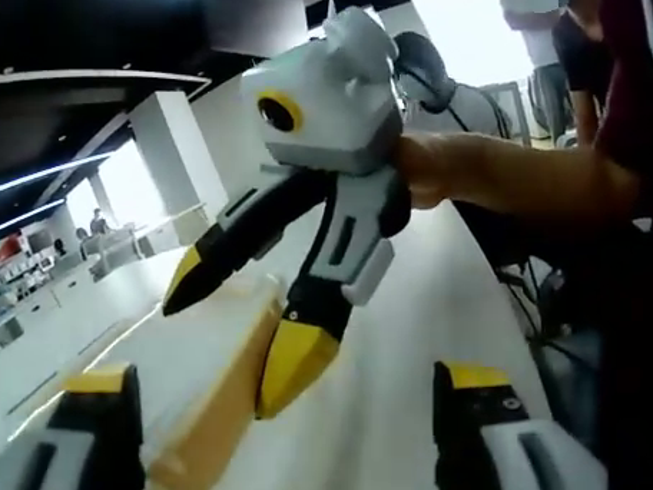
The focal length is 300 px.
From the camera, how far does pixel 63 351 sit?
367 millimetres

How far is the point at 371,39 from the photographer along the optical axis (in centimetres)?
11.8

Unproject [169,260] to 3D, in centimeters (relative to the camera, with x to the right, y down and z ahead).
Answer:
(-44.8, 4.8, 78.6)

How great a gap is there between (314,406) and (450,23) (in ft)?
16.33

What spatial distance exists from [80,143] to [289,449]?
19.059 ft

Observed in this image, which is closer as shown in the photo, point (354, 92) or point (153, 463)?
point (153, 463)

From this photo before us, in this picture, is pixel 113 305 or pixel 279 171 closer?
pixel 279 171

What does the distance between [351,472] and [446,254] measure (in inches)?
9.39

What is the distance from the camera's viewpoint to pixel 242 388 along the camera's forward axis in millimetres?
116

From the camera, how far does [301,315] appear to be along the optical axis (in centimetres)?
13.0

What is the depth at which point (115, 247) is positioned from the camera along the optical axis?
7.374 feet

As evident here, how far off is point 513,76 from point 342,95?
16.050 feet

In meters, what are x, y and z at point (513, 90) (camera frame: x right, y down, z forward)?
(0.777, -0.586, 0.923)

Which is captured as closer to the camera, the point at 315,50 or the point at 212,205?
the point at 315,50

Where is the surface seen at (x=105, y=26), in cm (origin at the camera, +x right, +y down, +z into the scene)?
(-215.9, -223.5, 182.4)

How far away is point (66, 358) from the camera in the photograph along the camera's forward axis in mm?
336

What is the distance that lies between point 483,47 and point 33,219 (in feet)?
29.64

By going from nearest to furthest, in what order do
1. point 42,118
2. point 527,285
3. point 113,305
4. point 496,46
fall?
1. point 527,285
2. point 113,305
3. point 42,118
4. point 496,46

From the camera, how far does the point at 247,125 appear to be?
4512mm

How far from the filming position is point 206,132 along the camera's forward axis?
4.61 metres

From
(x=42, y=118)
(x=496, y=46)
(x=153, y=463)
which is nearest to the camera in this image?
(x=153, y=463)

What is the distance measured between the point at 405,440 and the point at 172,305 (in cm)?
15.9

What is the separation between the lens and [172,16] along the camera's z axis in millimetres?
2387
